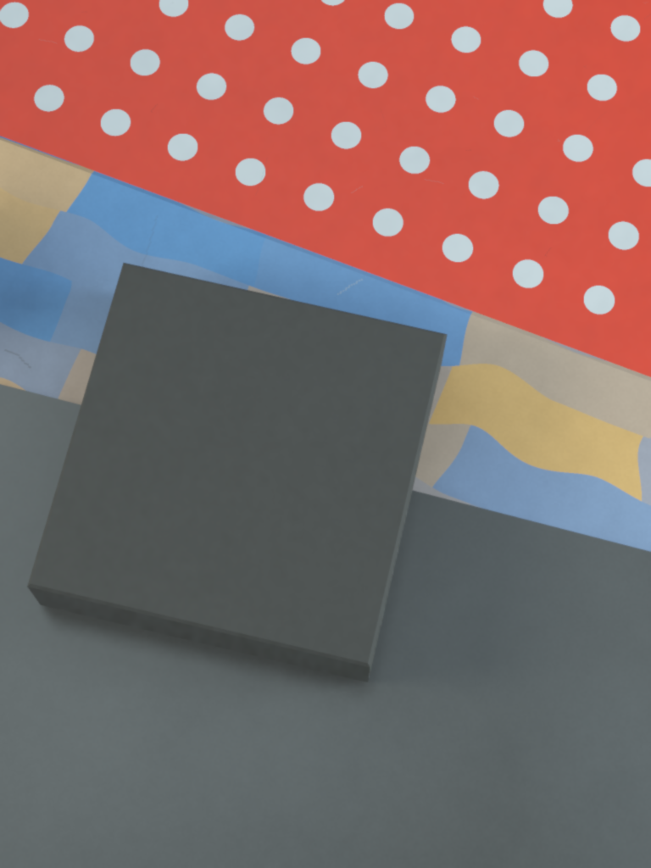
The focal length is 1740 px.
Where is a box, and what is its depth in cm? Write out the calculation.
Pixel: (241, 471)
Edge pixels: (196, 641), (276, 296)
Size in pixels = sqrt((276 - 196)**2 + (641 - 296)**2) = 354 px
Actual size ~ 9.6 cm
Distance from the camera = focal length * actual size / size in pixels = 1740 * 9.6 / 354 = 47.2 cm
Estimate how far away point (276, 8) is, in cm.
140.8
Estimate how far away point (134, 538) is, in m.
0.454
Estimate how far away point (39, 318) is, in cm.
50.0
